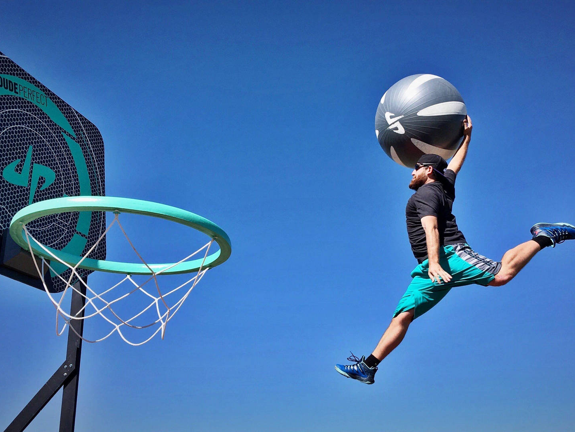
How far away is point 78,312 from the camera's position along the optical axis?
7.39m

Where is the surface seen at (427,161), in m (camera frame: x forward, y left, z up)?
(5.90, -1.33, 0.52)

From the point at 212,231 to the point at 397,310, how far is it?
1.92 meters

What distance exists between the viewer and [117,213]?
5.54m

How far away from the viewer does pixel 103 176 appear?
822 centimetres

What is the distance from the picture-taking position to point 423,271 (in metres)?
5.60

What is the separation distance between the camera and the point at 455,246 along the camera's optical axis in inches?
219

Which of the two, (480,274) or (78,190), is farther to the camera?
(78,190)

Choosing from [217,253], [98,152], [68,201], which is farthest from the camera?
[98,152]

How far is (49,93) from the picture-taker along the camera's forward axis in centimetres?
739

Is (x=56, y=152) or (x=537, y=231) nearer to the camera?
(x=537, y=231)

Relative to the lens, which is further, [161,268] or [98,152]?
[98,152]

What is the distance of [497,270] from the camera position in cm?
556

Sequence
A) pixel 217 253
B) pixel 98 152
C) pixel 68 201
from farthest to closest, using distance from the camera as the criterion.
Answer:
pixel 98 152, pixel 217 253, pixel 68 201

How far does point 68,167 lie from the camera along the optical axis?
746cm

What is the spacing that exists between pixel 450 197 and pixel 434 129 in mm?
715

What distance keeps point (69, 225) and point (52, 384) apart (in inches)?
74.4

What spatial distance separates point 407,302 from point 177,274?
2.65 metres

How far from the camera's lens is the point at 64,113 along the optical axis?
7.64 meters

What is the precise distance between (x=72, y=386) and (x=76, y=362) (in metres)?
0.28

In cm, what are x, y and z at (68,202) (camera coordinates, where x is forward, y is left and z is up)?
(533, 194, 12)

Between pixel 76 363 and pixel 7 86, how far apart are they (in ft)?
10.9

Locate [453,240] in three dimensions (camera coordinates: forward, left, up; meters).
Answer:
(5.61, -1.49, -0.22)
